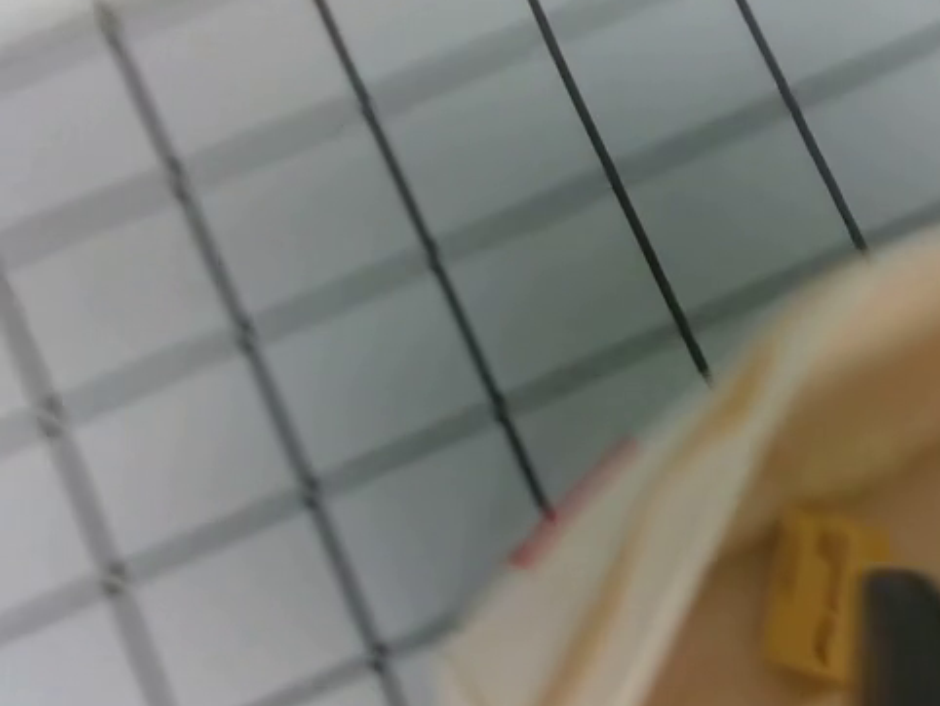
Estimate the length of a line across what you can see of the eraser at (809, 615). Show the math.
Physical size ≈ 3.8 cm
Opposite edges: (792, 673), (840, 517)
Apparent size = √((840 − 792)² + (673 − 517)²) = 163 px
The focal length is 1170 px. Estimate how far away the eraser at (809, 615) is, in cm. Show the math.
Distance = focal length × physical size / apparent size = 1170 × 3.8 / 163 = 27.3 cm
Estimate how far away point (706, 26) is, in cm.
31.6
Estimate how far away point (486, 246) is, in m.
0.304
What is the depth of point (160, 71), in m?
0.312
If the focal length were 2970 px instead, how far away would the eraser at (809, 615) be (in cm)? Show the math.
Distance = focal length × physical size / apparent size = 2970 × 3.8 / 163 = 69.2 cm
